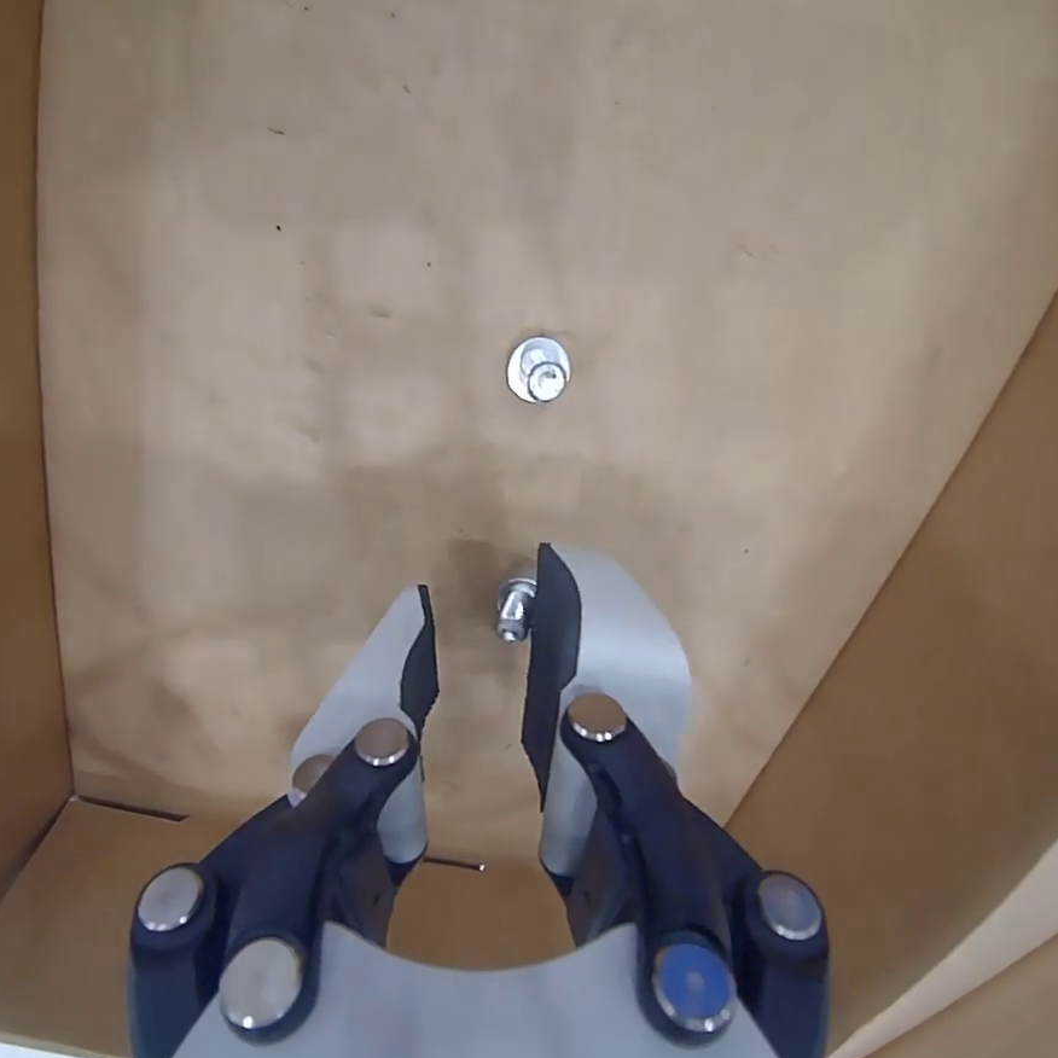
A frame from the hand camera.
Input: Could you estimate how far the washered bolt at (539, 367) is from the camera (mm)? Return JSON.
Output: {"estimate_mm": 122}
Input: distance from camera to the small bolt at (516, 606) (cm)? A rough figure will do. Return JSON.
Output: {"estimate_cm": 14}
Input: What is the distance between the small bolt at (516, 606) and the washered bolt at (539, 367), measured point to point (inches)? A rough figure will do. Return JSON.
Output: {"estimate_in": 2}
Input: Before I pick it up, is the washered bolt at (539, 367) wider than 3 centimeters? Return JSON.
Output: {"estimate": false}
